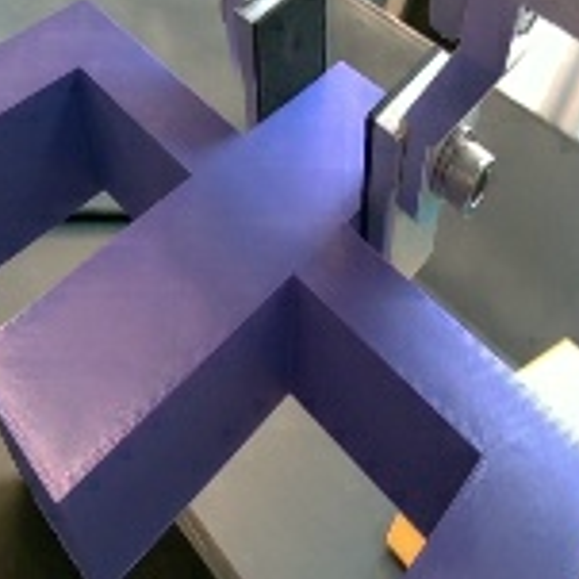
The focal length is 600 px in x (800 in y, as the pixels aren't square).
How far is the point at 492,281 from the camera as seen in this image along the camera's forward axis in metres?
0.54

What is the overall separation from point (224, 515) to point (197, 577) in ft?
0.29

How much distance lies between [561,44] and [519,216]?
0.14 metres

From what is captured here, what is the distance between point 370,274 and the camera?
0.11 meters

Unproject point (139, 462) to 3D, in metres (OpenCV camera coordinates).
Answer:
(-0.025, 0.022, 0.100)

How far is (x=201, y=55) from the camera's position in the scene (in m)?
0.48

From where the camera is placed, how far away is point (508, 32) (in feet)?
0.34

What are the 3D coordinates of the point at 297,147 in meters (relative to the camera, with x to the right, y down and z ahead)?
(0.002, -0.023, 0.133)

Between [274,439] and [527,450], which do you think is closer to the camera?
[527,450]

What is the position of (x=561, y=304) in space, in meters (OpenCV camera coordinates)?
(0.234, 0.010, 0.507)

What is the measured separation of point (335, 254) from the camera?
11.6 cm

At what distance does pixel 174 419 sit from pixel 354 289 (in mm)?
37

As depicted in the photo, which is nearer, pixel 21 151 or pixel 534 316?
pixel 21 151

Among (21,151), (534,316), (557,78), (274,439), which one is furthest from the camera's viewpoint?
(557,78)

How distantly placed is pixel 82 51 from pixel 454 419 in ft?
0.37

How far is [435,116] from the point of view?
110 millimetres

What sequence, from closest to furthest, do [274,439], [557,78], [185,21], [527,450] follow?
[527,450]
[274,439]
[185,21]
[557,78]

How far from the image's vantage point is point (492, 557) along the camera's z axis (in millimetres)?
85

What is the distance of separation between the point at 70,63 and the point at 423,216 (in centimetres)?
9.0

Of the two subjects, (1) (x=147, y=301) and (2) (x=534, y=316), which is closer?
(1) (x=147, y=301)

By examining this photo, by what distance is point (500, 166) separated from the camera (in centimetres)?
54.4

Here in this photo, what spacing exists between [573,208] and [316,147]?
44.5 centimetres

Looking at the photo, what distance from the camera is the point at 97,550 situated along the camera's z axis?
100mm
